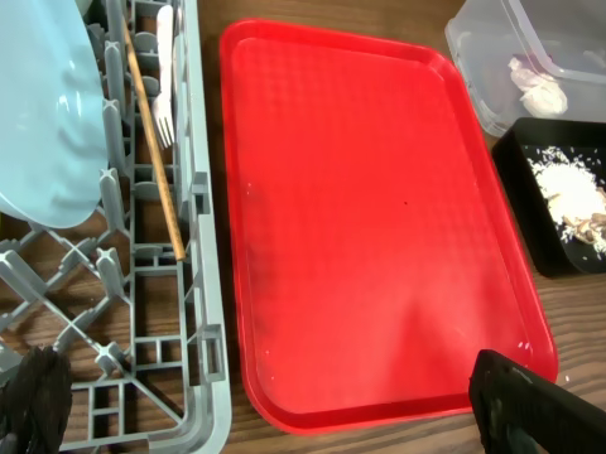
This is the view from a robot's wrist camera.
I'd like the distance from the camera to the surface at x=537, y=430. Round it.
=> 8 centimetres.
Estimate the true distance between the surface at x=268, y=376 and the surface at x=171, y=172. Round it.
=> 18 centimetres.
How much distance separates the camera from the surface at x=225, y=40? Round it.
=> 42 centimetres.
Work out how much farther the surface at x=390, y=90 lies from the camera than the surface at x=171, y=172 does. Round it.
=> 15 centimetres.
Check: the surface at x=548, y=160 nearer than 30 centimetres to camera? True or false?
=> False.
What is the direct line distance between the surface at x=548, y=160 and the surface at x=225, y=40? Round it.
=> 41 centimetres.
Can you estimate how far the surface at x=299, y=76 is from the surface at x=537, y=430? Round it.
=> 43 centimetres.
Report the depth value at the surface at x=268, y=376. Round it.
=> 31 centimetres.
